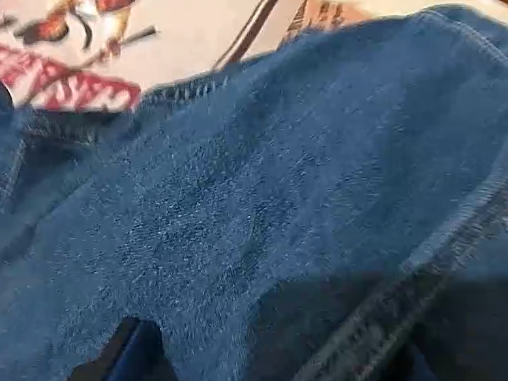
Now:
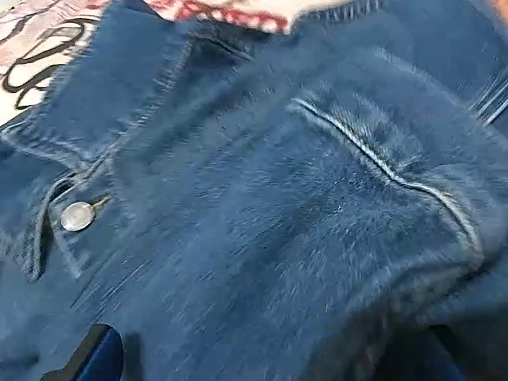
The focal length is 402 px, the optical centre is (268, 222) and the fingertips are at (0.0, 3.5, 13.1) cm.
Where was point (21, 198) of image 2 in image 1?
out of view
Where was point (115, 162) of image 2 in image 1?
out of view
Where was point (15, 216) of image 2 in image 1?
out of view
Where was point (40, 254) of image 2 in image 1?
out of view
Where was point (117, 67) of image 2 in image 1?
out of view
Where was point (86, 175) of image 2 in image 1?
out of view
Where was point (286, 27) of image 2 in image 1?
[135, 101]
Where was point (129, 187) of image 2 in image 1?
out of view
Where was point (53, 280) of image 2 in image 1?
out of view
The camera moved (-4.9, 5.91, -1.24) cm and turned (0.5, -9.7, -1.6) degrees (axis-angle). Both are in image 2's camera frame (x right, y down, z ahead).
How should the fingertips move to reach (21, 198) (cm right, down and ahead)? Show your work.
Same point in image 1: out of view, so can't triangulate
Depth ≈ 19.9 cm
Right of the camera ≈ -14.2 cm
Down from the camera ≈ -1.4 cm
From the fingertips = (right, down, depth) - fingertips = (-14.2, -1.4, 19.9) - (0.0, 3.5, 13.1) = (-14.2, -4.9, 6.8) cm
Between the fingers? no
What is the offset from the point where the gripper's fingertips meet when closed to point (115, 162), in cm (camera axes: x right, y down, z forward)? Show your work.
Same point in image 1: out of view, so can't triangulate
Depth ≈ 20.4 cm
Right of the camera ≈ -8.3 cm
Down from the camera ≈ -3.2 cm
From the fingertips = (right, down, depth) - fingertips = (-8.3, -3.2, 20.4) - (0.0, 3.5, 13.1) = (-8.3, -6.7, 7.3) cm
Between the fingers? no
